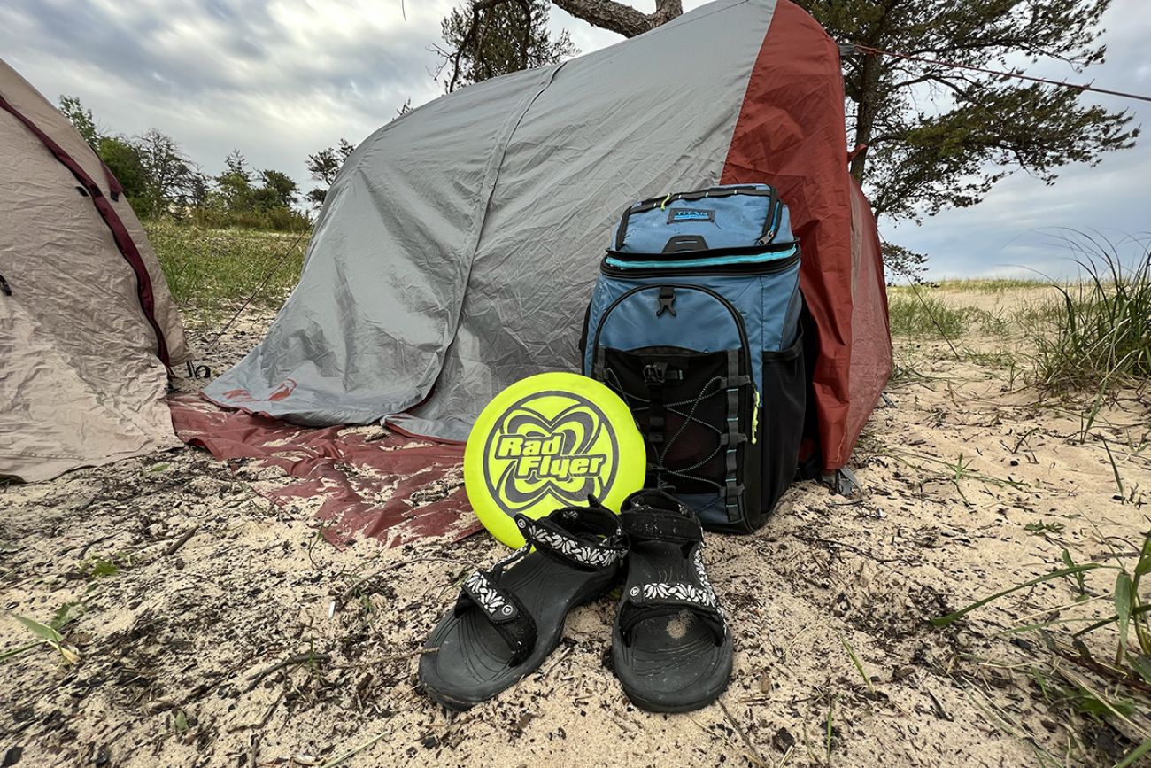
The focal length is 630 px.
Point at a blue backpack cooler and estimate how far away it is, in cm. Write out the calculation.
Pixel: (706, 346)
Edges: (686, 195), (731, 530)
Span in pixels = √((731 - 686)² + (530 - 195)²) = 338 px
Actual span ≈ 47.6 cm
Distance = focal length × actual span / span in pixels = 630 × 47.6 / 338 = 88.7 cm
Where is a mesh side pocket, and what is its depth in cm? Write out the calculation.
Pixel: (782, 419)
Edges: (766, 515), (800, 334)
Span in pixels = √((800 - 766)² + (515 - 334)²) = 184 px
Actual span ≈ 26.5 cm
Distance = focal length × actual span / span in pixels = 630 × 26.5 / 184 = 90.7 cm
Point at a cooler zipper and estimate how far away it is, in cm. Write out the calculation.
Pixel: (701, 271)
Edges: (599, 271), (798, 259)
Span in pixels = √((798 - 599)² + (271 - 259)²) = 199 px
Actual span ≈ 27.3 cm
Distance = focal length × actual span / span in pixels = 630 × 27.3 / 199 = 86.4 cm
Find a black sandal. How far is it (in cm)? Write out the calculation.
Pixel: (668, 610)
Edges: (655, 491), (678, 709)
Span in pixels = √((678 - 655)² + (709 - 491)²) = 219 px
Actual span ≈ 23.9 cm
Distance = focal length × actual span / span in pixels = 630 × 23.9 / 219 = 68.8 cm
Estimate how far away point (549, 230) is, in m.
1.258
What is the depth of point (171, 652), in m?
0.695
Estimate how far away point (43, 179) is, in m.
1.242
